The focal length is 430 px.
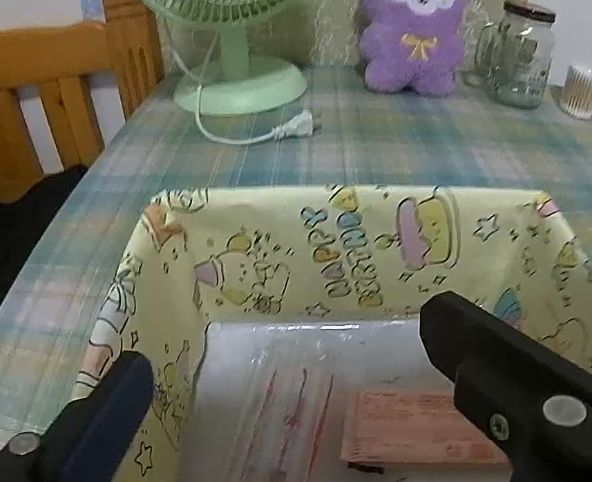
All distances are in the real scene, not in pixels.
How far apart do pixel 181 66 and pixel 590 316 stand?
0.61 meters

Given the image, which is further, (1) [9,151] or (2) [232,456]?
(1) [9,151]

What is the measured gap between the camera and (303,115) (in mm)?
424

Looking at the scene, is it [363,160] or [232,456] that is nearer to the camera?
[232,456]

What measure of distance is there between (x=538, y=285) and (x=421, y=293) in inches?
2.52

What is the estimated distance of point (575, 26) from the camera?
1.681ft

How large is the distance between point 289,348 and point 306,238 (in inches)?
2.75

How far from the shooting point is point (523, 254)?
196mm

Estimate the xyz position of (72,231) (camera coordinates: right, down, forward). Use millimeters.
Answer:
(-191, -8, 329)

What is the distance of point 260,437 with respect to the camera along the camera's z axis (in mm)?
194

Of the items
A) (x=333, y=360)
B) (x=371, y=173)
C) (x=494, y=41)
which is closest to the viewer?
(x=333, y=360)

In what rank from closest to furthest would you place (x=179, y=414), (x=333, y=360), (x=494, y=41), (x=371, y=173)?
(x=179, y=414) → (x=333, y=360) → (x=371, y=173) → (x=494, y=41)

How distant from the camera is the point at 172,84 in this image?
0.56m

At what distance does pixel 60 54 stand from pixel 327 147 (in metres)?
0.48

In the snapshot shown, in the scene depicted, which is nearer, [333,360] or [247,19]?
[333,360]

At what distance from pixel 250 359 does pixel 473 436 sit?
125mm

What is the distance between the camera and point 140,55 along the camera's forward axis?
1.847 ft

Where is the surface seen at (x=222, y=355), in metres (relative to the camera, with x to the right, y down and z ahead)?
(-0.041, 0.064, 0.230)

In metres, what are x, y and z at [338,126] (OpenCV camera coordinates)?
(0.046, -0.124, 0.449)

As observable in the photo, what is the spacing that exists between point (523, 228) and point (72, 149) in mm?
738

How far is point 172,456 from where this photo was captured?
164 mm

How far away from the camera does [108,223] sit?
336 millimetres

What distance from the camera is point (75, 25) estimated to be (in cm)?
53.5
